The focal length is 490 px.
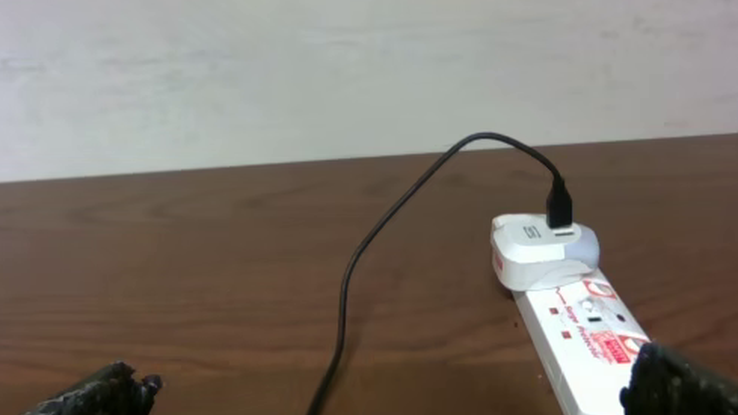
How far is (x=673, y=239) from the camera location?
43.0cm

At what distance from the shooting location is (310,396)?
30.5 cm

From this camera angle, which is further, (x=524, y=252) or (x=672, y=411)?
(x=524, y=252)

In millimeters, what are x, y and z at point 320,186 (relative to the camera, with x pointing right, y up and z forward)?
(-56, 24, 569)

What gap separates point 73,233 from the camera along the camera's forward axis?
513 millimetres

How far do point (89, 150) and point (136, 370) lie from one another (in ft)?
1.29

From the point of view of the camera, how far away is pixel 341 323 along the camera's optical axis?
13.94 inches

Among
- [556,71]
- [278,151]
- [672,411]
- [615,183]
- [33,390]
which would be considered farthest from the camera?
[278,151]

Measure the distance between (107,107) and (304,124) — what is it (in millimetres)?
240

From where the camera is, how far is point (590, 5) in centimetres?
54.6

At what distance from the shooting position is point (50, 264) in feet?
1.52

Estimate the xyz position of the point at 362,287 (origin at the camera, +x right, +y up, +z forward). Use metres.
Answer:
(-0.005, -0.066, 0.399)

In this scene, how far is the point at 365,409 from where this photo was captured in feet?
0.96

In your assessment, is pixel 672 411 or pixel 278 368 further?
pixel 278 368

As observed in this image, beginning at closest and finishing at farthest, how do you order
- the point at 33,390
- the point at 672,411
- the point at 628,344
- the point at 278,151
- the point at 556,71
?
the point at 672,411, the point at 628,344, the point at 33,390, the point at 556,71, the point at 278,151

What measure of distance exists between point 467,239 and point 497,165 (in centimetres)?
16.7

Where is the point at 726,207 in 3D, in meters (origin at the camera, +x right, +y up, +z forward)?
(0.346, 0.000, 0.468)

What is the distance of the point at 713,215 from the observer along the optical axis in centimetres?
45.9

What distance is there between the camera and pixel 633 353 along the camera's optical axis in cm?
28.4

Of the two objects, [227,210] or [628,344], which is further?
[227,210]

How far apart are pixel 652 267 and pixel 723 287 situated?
49 mm

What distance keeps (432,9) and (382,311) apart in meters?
0.35

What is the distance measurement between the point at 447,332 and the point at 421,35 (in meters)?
0.36
